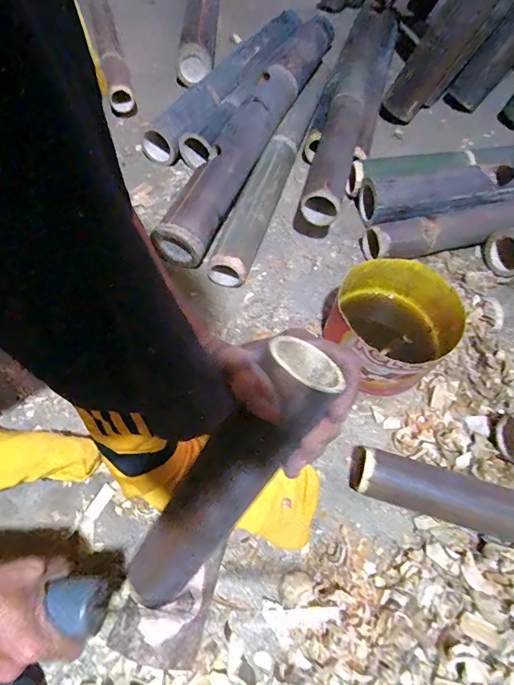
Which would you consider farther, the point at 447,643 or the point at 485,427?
the point at 485,427

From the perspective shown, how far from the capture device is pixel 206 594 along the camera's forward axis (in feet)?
1.182

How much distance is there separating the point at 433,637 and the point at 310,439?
28.1 centimetres

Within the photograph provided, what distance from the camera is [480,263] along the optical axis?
2.097ft

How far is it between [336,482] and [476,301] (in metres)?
0.330

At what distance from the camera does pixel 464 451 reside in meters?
0.471

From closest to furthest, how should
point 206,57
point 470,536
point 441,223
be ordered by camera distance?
point 470,536
point 441,223
point 206,57

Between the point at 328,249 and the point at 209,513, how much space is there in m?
0.497

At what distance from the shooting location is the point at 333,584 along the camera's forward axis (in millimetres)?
410

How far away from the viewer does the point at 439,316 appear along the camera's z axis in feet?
1.700

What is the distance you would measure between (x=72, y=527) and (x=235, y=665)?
0.688 feet

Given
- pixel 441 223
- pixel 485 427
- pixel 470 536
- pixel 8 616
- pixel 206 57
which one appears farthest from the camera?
pixel 206 57

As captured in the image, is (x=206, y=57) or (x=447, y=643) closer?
(x=447, y=643)

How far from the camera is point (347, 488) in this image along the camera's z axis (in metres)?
0.468

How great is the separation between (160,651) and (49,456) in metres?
0.205

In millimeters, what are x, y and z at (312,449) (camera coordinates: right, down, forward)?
(34, 67, 255)

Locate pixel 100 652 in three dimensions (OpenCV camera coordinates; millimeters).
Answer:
(-144, 286, 378)

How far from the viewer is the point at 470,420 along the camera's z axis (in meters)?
0.499

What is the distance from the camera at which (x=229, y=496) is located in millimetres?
271

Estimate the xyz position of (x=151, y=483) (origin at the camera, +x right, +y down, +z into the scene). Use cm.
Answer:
(-9.1, 12.1, 35.4)

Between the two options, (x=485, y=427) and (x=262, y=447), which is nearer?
(x=262, y=447)

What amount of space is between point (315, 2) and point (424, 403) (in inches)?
55.27

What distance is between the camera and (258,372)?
0.766 ft
